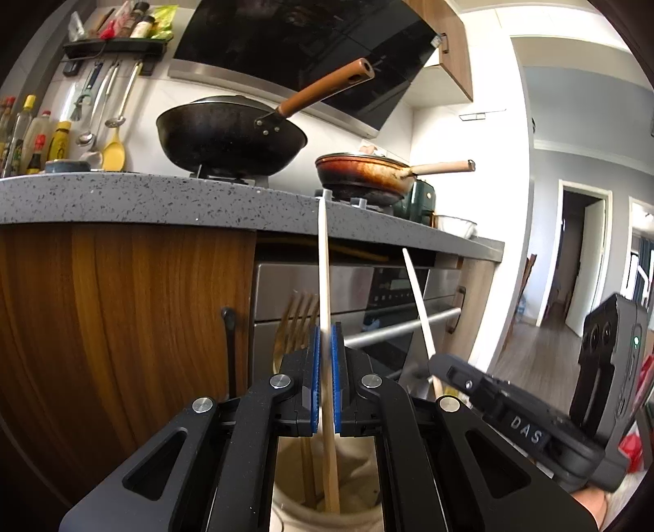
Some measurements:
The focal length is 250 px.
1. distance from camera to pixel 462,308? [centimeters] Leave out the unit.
73.7
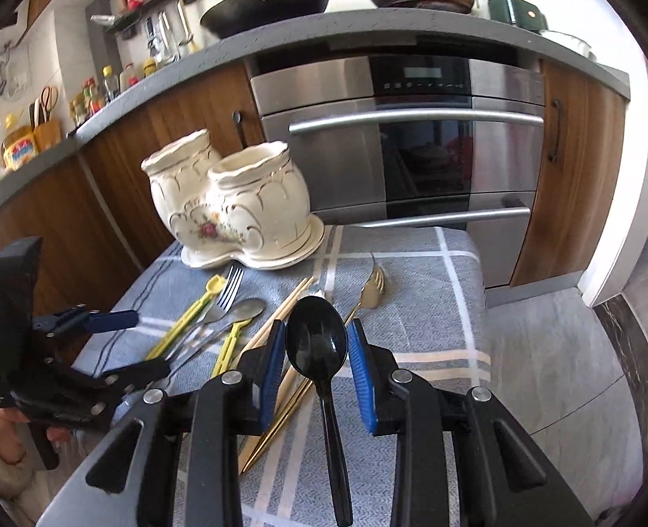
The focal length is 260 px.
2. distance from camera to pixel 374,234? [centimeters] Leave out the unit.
29.3
